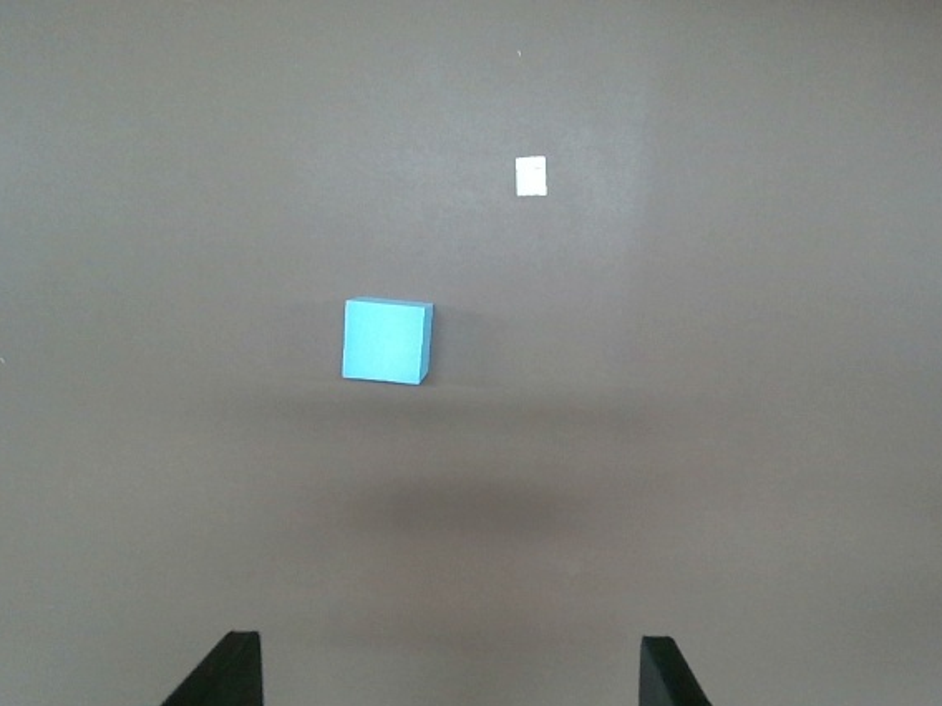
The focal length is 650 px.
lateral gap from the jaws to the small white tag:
Right: 4.0 centimetres.
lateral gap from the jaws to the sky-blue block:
Left: 7.1 centimetres.
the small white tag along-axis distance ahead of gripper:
37.7 centimetres.
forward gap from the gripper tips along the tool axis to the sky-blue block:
32.8 centimetres.
